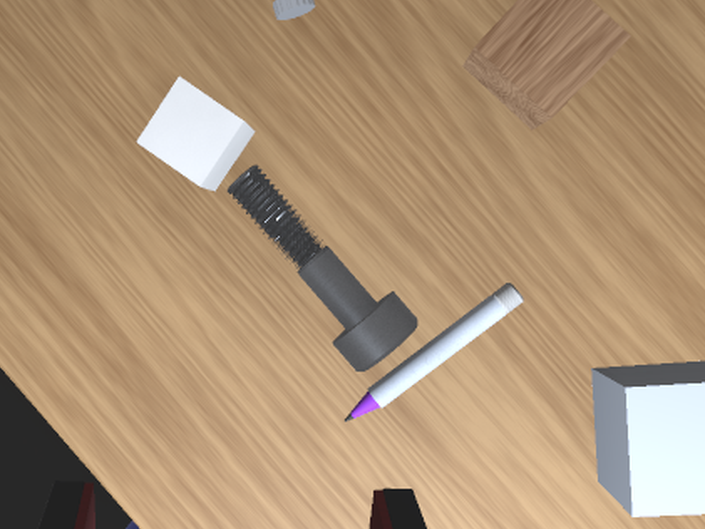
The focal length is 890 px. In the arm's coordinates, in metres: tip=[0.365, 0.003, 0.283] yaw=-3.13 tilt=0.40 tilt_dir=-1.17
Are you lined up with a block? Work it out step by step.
Block: at (195, 134)
Spot straight below the gripper: (311, 341)
Error right in the image ≈ -0.053 m
Error up in the image ≈ 0.098 m
Image right, in the arm's axes = (cos(yaw), sin(yaw)) = (cos(-3.13), sin(-3.13)) = (-1.000, -0.012)
Image up, in the arm's axes = (-sin(yaw), cos(yaw)) = (0.012, -1.000)
Move = error right × image right + error up × image up = -0.053 × (-1.000, -0.012) + 0.098 × (0.012, -1.000) = (0.054, -0.097) m
Target = tip + move = (0.365, 0.003) + (0.054, -0.097) = (0.419, -0.094) m
Distance to move = √(0.054² + (-0.097)²) = 0.111 m
Lined up (within 0.02 m)? 0.111 ≥ 0.02, so no
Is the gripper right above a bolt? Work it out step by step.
Bolt: at (327, 277)
Spot straight below the gripper: (311, 341)
Error right in the image ≈ 0.008 m
Error up in the image ≈ 0.034 m
Image right, in the arm's axes = (cos(yaw), sin(yaw)) = (cos(-3.13), sin(-3.13)) = (-1.000, -0.012)
Image up, in the arm's axes = (-sin(yaw), cos(yaw)) = (0.012, -1.000)
Move = error right × image right + error up × image up = 0.008 × (-1.000, -0.012) + 0.034 × (0.012, -1.000) = (-0.008, -0.034) m
Target = tip + move = (0.365, 0.003) + (-0.008, -0.034) = (0.357, -0.031) m
Distance to move = √((-0.008)² + (-0.034)²) = 0.035 m
Lined up (within 0.02 m)? 0.035 ≥ 0.02, so no
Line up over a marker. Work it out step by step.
Marker: at (439, 350)
Spot straight below the gripper: (311, 341)
Error right in the image ≈ 0.062 m
Error up in the image ≈ 0.000 m
Image right, in the arm's axes = (cos(yaw), sin(yaw)) = (cos(-3.13), sin(-3.13)) = (-1.000, -0.012)
Image up, in the arm's axes = (-sin(yaw), cos(yaw)) = (0.012, -1.000)
Move = error right × image right + error up × image up = 0.062 × (-1.000, -0.012) + 0.000 × (0.012, -1.000) = (-0.062, -0.001) m
Target = tip + move = (0.365, 0.003) + (-0.062, -0.001) = (0.303, 0.002) m
Distance to move = √((-0.062)² + (-0.001)²) = 0.062 m
Lined up before moving (within 0.02 m)? 0.062 ≥ 0.02, so no
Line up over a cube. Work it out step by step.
Cube: at (545, 49)
Spot straight below the gripper: (311, 341)
Error right in the image ≈ 0.097 m
Error up in the image ≈ 0.134 m
Image right, in the arm's axes = (cos(yaw), sin(yaw)) = (cos(-3.13), sin(-3.13)) = (-1.000, -0.012)
Image up, in the arm's axes = (-sin(yaw), cos(yaw)) = (0.012, -1.000)
Move = error right × image right + error up × image up = 0.097 × (-1.000, -0.012) + 0.134 × (0.012, -1.000) = (-0.095, -0.135) m
Target = tip + move = (0.365, 0.003) + (-0.095, -0.135) = (0.270, -0.132) m
Distance to move = √((-0.095)² + (-0.135)²) = 0.165 m
Lined up before moving (within 0.02 m)? 0.165 ≥ 0.02, so no
